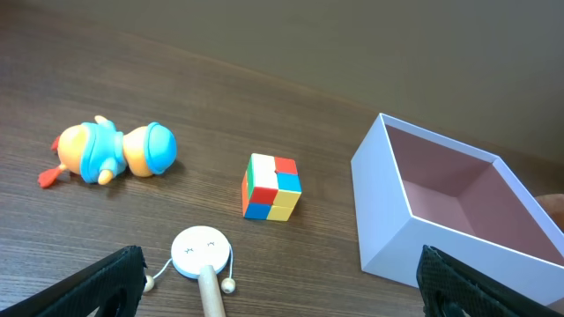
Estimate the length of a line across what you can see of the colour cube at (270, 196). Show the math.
Real span ~ 6.8 cm
Opposite edges: (269, 220), (273, 156)
Span in the image = sqrt((273 - 269)**2 + (220 - 156)**2) = 64 px
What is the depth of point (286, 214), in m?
0.310
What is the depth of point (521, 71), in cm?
59.9
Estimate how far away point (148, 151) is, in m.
0.279
